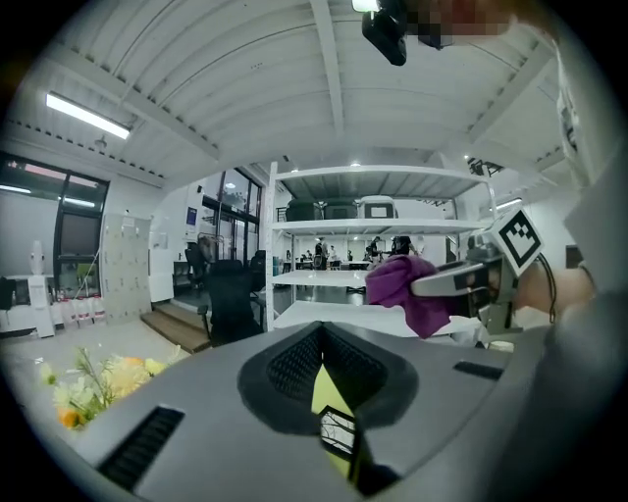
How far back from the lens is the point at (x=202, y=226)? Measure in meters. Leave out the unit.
3.711

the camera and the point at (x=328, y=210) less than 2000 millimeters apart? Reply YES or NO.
YES

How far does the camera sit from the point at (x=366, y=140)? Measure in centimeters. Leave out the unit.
159.6

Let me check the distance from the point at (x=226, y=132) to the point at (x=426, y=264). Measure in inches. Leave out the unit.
102.4

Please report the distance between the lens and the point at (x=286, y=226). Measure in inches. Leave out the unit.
43.9

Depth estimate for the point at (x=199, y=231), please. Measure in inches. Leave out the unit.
141.6

